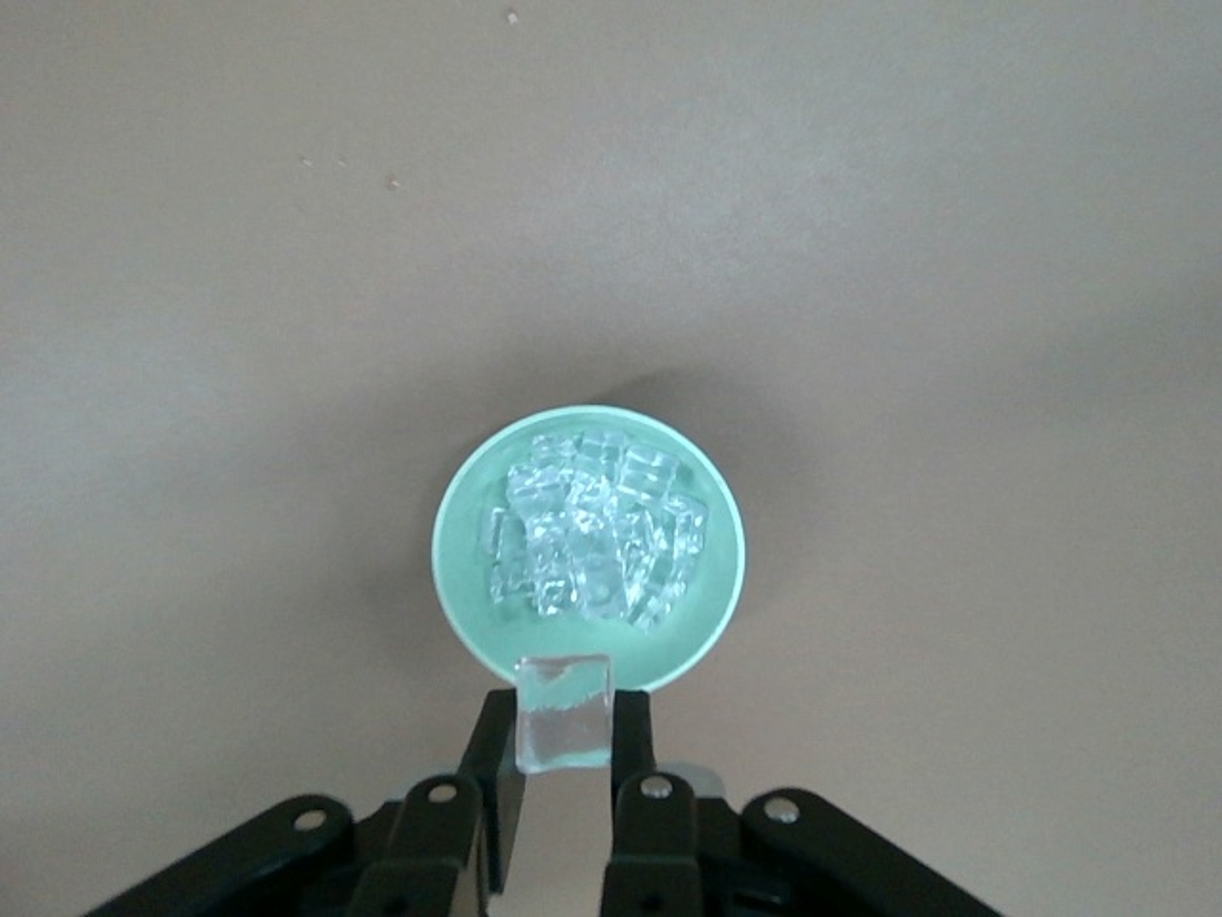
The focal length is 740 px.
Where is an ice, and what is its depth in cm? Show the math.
Location: (566, 696)
Opposite edges: (564, 658), (564, 767)
Apparent span = 767 − 658 = 109 px
True span ≈ 2.2 cm
Depth = focal length × true span ÷ apparent span = 740 × 2.2 ÷ 109 = 14.9 cm
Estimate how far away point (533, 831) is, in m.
0.414
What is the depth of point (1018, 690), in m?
0.394
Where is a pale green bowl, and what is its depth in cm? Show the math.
Location: (506, 631)
Opposite edges: (434, 535), (743, 556)
Apparent span = √((743 − 434)² + (556 − 535)²) = 310 px
True span ≈ 13.7 cm
Depth = focal length × true span ÷ apparent span = 740 × 13.7 ÷ 310 = 32.7 cm
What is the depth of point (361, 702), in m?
0.396
